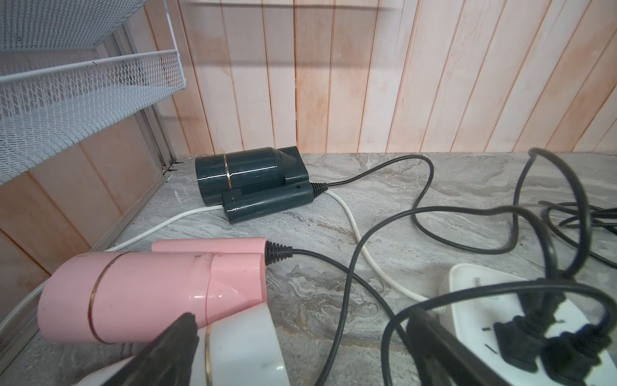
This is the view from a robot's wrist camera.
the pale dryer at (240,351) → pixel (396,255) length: 19.3 cm.
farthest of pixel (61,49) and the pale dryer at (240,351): Pixel (61,49).
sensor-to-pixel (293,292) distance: 21.5 cm.
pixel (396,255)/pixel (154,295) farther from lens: Pixel (396,255).
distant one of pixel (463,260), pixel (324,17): Pixel (324,17).
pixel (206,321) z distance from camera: 15.4 cm.
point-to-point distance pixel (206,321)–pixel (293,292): 8.5 cm.
